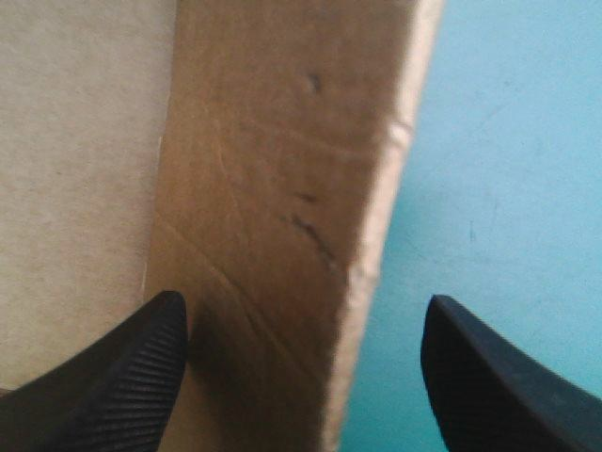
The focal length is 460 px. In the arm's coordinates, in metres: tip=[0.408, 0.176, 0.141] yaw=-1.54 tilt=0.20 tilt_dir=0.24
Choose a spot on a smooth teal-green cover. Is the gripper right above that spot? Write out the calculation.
Smooth teal-green cover: at (496, 226)
Where the gripper would land: (305, 326)
Gap right in the image ≈ 0.067 m
Gap up in the image ≈ 0.018 m
Image right, in the arm's axes = (cos(yaw), sin(yaw)) = (cos(-1.54), sin(-1.54)) = (0.031, -1.000)
Image up, in the arm's axes = (-sin(yaw), cos(yaw)) = (1.000, 0.031)
Move = gap right × image right + gap up × image up = 0.067 × (0.031, -1.000) + 0.018 × (1.000, 0.031) = (0.020, -0.066) m
Goal = tip + move = (0.408, 0.176) + (0.020, -0.066) = (0.428, 0.110) m
Length of the move = √(0.020² + (-0.066)²) = 0.069 m
Lined up (within 0.02 m)? 0.069 ≥ 0.02, so no
